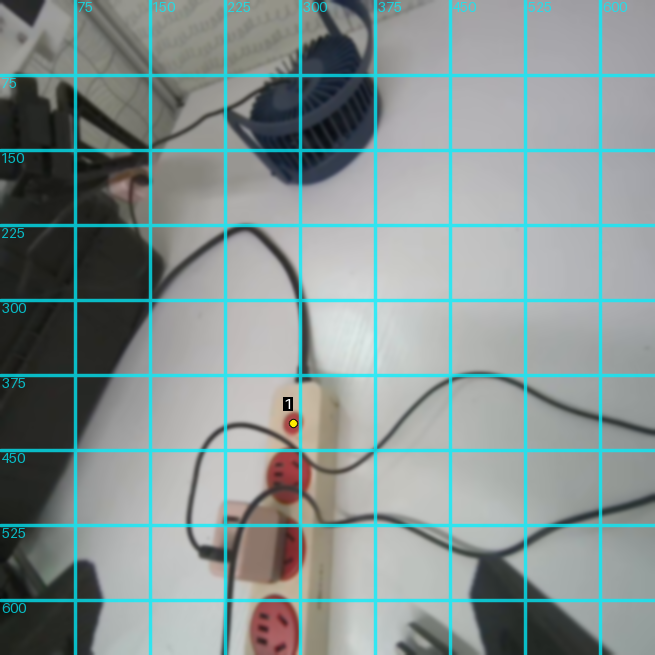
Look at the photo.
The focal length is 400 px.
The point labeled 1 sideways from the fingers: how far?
Right 0.2 in.
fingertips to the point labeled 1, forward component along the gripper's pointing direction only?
About 7.6 in.
